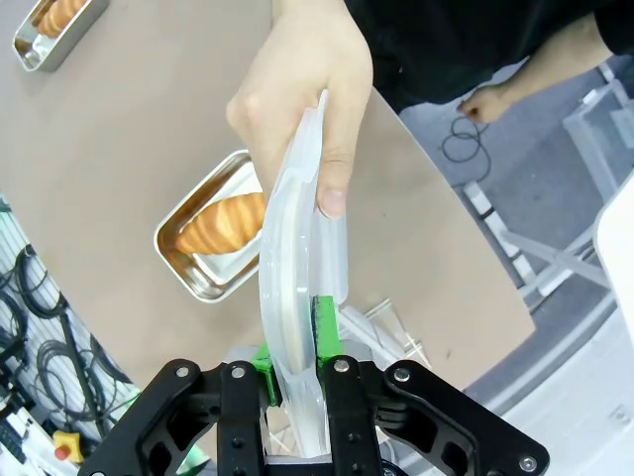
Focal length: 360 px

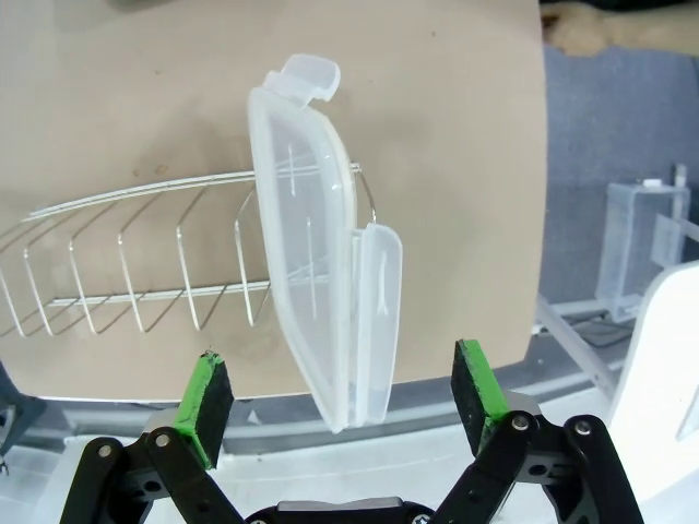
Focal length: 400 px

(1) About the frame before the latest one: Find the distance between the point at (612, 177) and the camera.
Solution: 1.147 m.
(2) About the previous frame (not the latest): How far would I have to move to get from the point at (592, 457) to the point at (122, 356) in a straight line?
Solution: 1.529 m.
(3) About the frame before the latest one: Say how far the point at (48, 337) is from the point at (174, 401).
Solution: 0.886 m.
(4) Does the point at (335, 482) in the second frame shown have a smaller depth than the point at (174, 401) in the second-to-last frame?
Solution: No.
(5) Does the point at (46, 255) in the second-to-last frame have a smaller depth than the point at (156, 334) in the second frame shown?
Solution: No.
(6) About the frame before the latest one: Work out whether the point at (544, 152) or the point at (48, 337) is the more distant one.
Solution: The point at (544, 152).
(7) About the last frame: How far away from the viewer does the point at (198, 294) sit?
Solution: 0.318 m.
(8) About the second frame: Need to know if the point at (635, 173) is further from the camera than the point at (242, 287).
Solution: Yes.
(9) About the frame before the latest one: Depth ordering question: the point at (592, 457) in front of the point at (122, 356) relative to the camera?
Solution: No.
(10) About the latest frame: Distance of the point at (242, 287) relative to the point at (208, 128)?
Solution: 0.131 m.
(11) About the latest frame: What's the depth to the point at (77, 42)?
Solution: 0.229 m.
